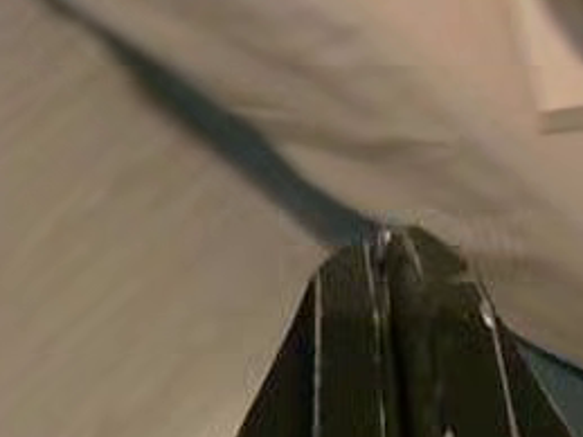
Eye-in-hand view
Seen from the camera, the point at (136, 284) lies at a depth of 907 millimetres.
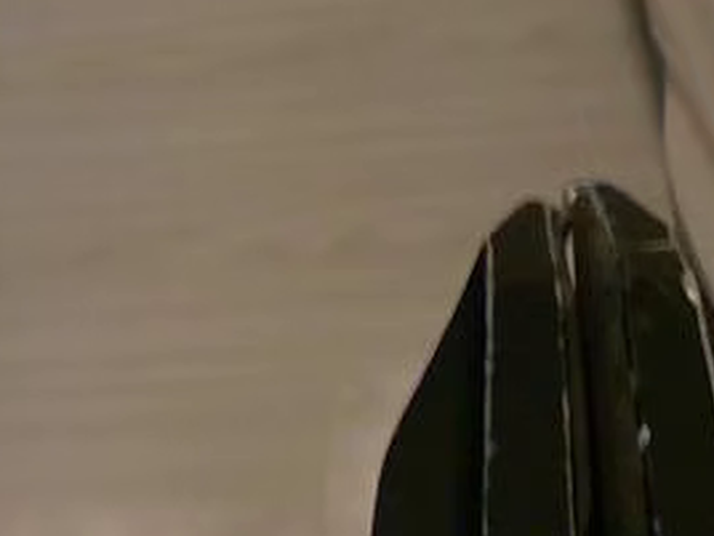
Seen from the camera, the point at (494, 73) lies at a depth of 897 millimetres.
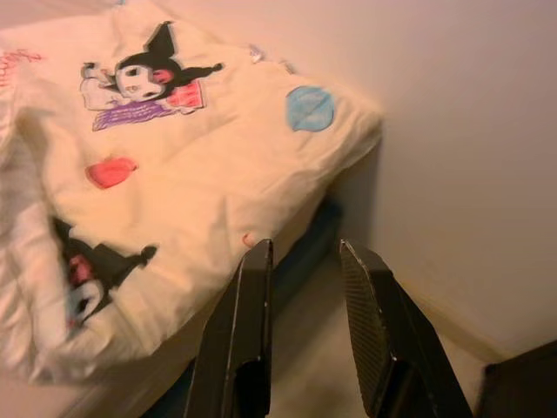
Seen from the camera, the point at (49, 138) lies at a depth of 523 millimetres.
